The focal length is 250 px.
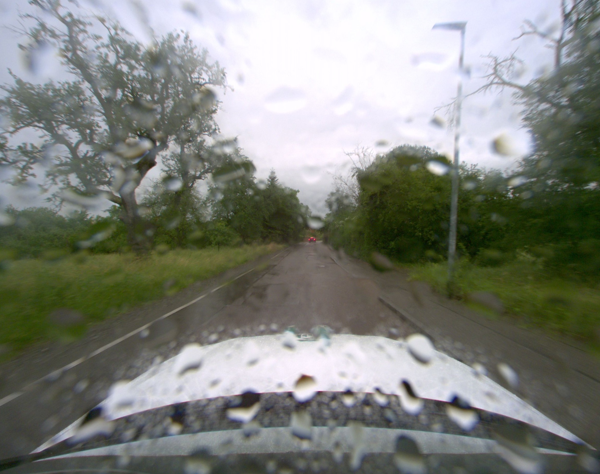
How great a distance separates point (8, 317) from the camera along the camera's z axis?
4116 mm

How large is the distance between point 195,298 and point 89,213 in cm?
4238

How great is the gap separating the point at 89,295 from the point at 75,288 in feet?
1.68

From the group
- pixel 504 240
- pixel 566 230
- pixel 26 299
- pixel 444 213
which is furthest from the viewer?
pixel 444 213

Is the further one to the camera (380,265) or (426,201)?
(380,265)

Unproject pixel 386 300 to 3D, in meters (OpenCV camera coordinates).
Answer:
(2.02, 1.45, 5.77)

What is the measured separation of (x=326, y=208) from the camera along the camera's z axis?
37759 millimetres

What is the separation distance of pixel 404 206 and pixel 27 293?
43.6ft

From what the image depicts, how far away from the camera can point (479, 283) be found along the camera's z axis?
16.9 ft

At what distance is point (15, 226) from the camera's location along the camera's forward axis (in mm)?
30366

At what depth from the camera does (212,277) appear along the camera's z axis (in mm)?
10864

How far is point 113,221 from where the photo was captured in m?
34.1

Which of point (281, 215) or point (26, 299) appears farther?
point (281, 215)

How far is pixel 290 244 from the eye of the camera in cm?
4554

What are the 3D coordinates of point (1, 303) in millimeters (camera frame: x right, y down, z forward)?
(-4969, 1090, 4271)

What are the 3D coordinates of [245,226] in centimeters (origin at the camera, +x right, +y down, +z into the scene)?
(-655, -129, 3076)

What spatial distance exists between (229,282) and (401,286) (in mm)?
5819

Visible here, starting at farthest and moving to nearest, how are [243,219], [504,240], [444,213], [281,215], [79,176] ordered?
1. [281,215]
2. [243,219]
3. [444,213]
4. [79,176]
5. [504,240]

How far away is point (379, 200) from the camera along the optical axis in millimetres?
13613

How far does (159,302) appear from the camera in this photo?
6621 mm

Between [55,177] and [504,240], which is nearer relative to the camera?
[504,240]

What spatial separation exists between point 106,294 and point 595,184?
10.5 metres

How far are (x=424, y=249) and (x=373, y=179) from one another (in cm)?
460
